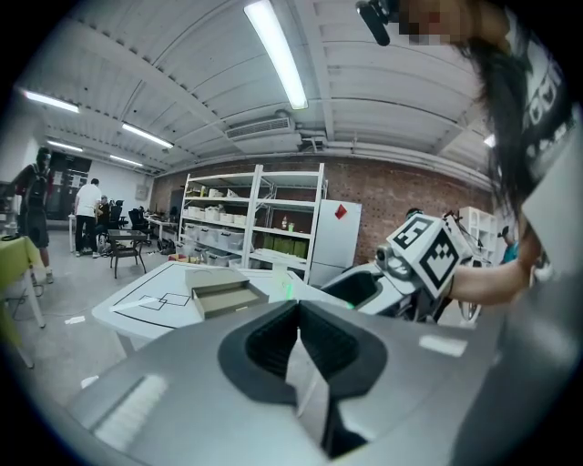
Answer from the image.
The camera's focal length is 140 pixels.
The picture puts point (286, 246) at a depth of 2.15m.
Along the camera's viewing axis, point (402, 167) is 1.97m out.
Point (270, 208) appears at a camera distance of 2.57m.
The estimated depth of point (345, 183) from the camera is 2.26m.
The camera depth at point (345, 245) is 1.68m.
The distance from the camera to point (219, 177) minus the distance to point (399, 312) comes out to 2.19m.
